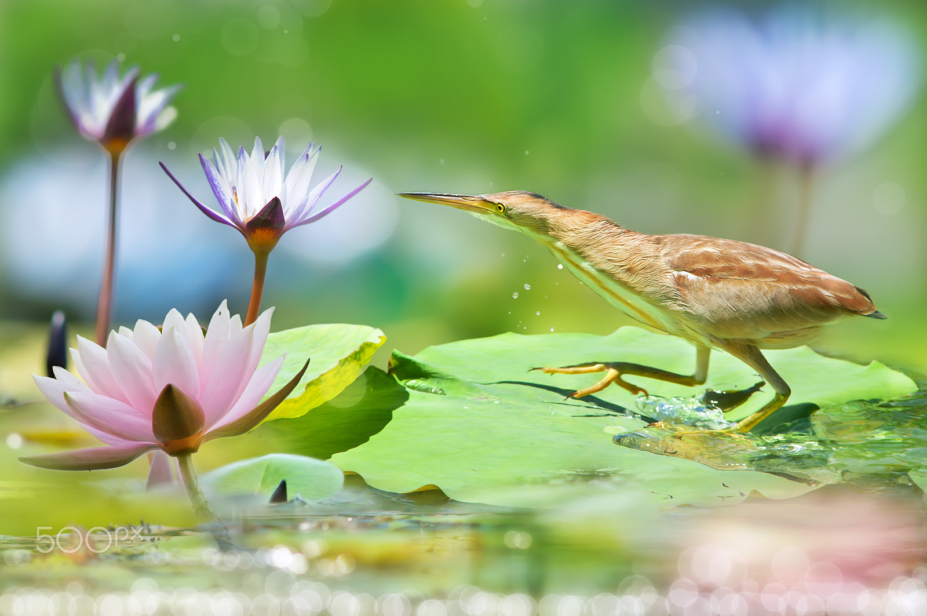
The straight-line distance between the green leaf @ (573, 439) and the pink water lily @ (164, 387) is 26.4 centimeters.
The depth of the green leaf @ (573, 439) is 76.0 centimeters.
The distance between the camera and the pink water lily @ (164, 387) comes out to 59.9 centimeters.
